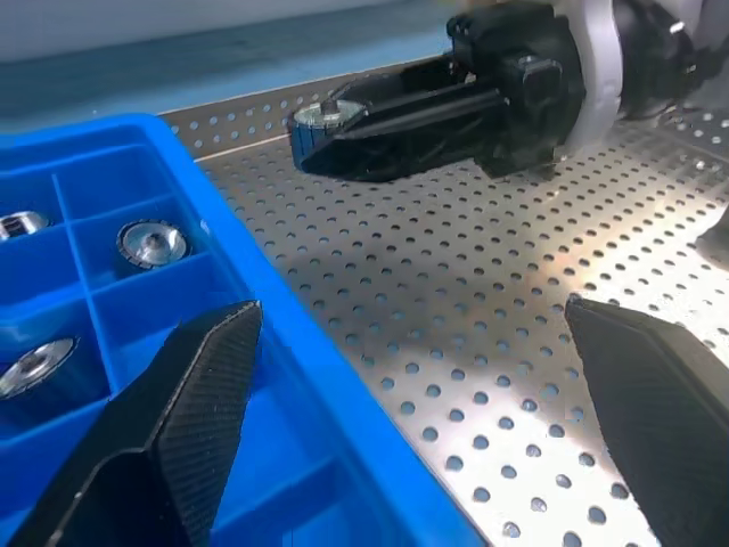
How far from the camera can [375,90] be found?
0.631 ft

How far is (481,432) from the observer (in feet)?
0.64

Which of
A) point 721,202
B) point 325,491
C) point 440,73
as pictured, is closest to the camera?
point 325,491

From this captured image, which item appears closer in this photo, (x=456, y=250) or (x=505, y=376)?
(x=505, y=376)

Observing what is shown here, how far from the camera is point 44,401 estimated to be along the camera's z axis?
16.4 cm

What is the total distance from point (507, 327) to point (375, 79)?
140 mm

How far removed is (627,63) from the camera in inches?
6.03

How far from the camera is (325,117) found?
0.17 meters

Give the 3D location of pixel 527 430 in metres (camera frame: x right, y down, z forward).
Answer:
(0.072, 0.069, 0.196)

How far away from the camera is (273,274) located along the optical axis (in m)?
0.17

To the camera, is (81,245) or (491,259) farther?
(491,259)

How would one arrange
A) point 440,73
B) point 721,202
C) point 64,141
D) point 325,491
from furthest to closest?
point 721,202, point 64,141, point 440,73, point 325,491

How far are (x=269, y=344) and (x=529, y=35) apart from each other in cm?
13.9

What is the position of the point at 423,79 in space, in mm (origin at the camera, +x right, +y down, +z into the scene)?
(25, -83, 192)

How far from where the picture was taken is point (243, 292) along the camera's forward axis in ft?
0.56

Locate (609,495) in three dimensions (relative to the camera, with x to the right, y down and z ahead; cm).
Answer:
(9.7, 8.7, 17.5)

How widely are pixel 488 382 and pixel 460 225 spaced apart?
115 mm

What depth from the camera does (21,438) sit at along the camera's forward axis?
0.442 feet

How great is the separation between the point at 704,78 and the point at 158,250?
235 mm

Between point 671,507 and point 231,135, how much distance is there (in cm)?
35.1

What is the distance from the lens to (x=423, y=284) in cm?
25.7

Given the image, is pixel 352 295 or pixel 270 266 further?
pixel 352 295
